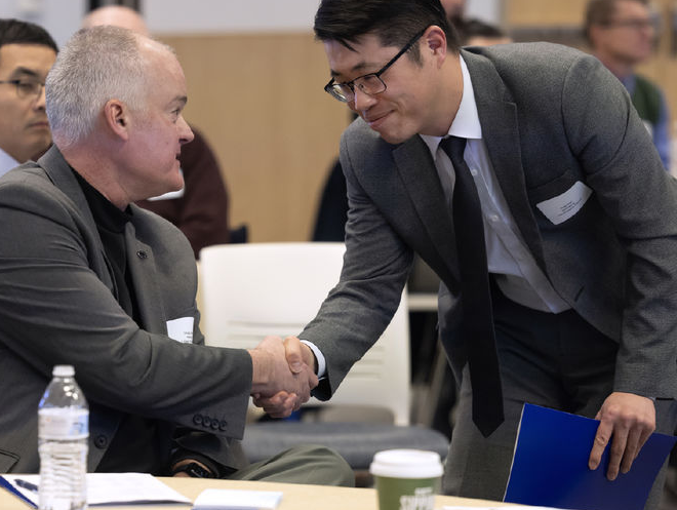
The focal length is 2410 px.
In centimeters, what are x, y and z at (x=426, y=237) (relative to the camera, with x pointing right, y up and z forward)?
(17, 3, 470)

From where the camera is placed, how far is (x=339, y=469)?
406 cm

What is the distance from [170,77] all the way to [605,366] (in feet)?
3.28

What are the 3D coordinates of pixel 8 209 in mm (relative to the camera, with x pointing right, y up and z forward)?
(-555, 76, 4045)

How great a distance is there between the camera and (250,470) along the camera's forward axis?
170 inches

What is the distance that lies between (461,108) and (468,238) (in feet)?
0.79

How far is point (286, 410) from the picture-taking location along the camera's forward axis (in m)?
4.53

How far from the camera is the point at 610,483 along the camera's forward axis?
165 inches

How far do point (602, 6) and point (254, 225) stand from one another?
2473mm

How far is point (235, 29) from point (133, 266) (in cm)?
810

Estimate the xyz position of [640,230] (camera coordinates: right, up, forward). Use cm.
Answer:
(54, 4, 427)

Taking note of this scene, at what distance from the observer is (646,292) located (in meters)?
4.29

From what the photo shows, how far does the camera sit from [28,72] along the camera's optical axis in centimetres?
653

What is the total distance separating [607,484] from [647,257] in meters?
0.41

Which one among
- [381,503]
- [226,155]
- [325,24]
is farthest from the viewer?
[226,155]

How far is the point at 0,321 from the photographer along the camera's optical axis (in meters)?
3.96

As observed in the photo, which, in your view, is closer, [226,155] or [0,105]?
[0,105]

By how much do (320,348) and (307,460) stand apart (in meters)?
0.73

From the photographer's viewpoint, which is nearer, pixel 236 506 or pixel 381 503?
pixel 381 503

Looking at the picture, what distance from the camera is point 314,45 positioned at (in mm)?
12516

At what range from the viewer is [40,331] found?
12.9ft

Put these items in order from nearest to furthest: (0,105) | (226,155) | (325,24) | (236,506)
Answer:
(236,506)
(325,24)
(0,105)
(226,155)

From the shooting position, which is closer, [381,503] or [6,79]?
[381,503]
